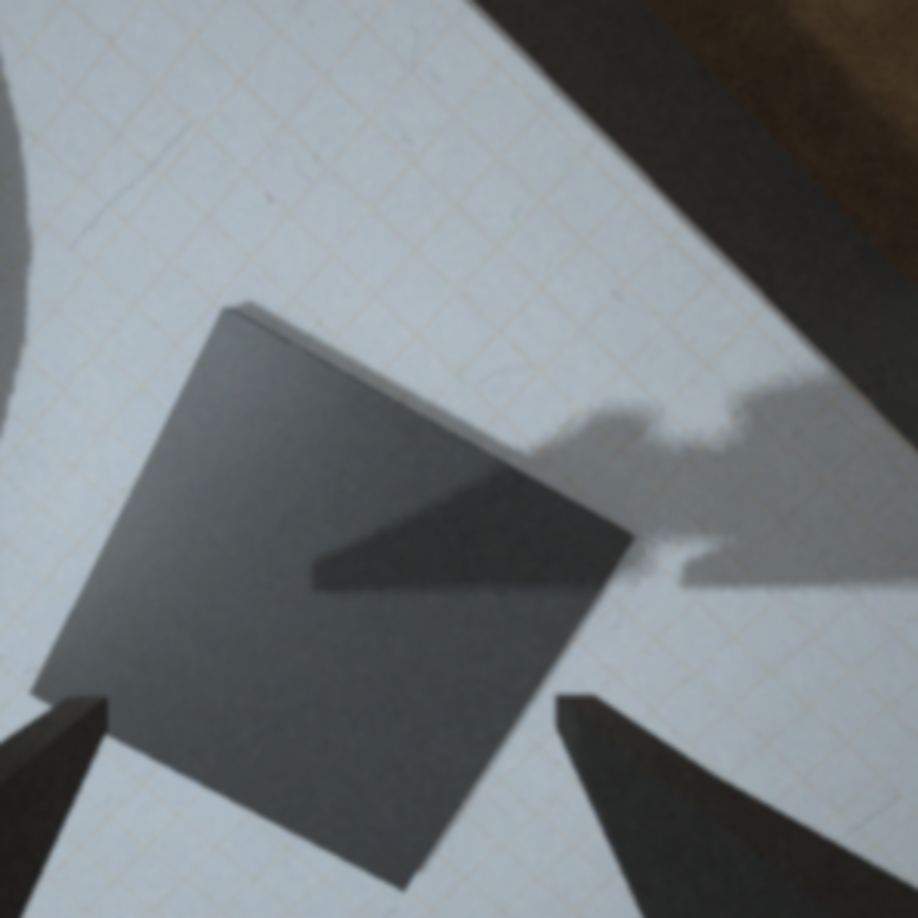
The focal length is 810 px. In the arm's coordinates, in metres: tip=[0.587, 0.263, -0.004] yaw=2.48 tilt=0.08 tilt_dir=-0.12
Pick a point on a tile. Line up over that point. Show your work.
Tile: at (326, 601)
Spot straight below the gripper: (347, 613)
Error right in the picture: about -0.006 m
Error up in the picture: about 0.003 m
Picture right, in the arm's axes = (cos(yaw), sin(yaw)) = (cos(2.48), sin(2.48)) = (-0.789, 0.614)
Picture up, in the arm's axes = (-sin(yaw), cos(yaw)) = (-0.614, -0.789)
Move = error right * picture right + error up * picture up = -0.006 * (-0.789, 0.614) + 0.003 * (-0.614, -0.789) = (0.003, -0.006) m
Goal = tip + move = (0.587, 0.263) + (0.003, -0.006) = (0.590, 0.257) m
Distance to move = sqrt(0.003^2 + (-0.006)^2) = 0.007 m
Lined up to begin with (within 0.02 m)? 0.007 < 0.02, so yes
